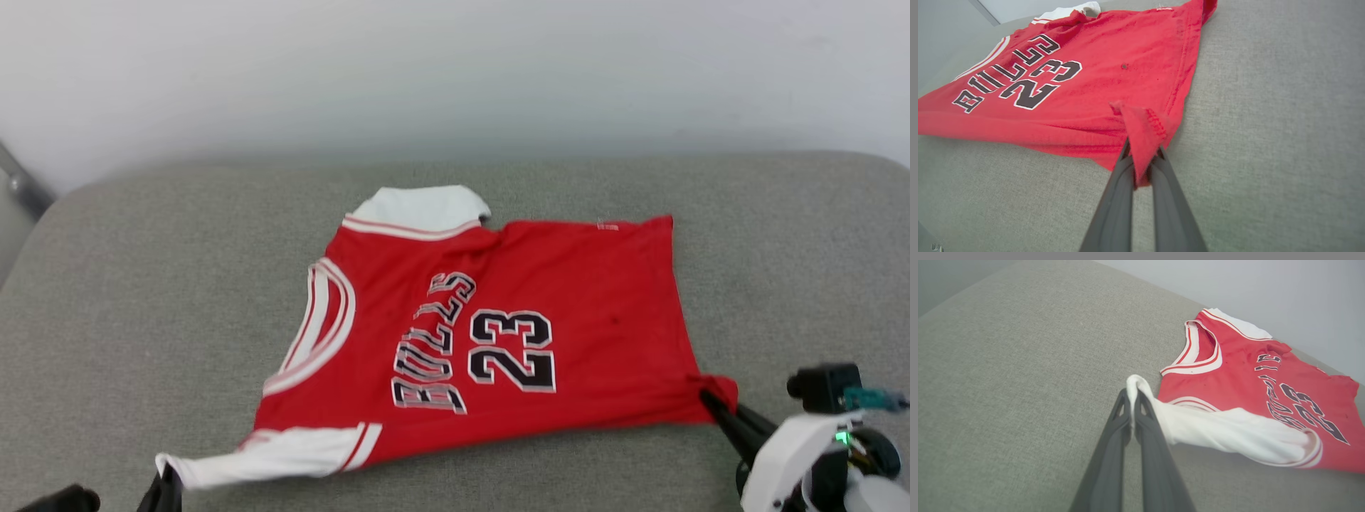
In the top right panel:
Give me the direct distance from the surface at <1306, 221> to the garment at <1075, 80>.
Answer: around 241mm
Give me the range from the camera to the garment at <1075, 80>.
Answer: around 204mm
Based on this photo, what's the distance between the surface at <982, 156> and the surface at <1253, 205>?
Answer: around 290mm
dist the surface at <1300, 59> to the surface at <988, 171>?
Answer: around 357mm
Please determine how far apart the surface at <1291, 100> and the surface at <1067, 30> are.
Answer: around 306mm
Seen from the camera, which is farther off, the surface at <1067, 30> or the surface at <988, 171>?
Answer: the surface at <1067, 30>
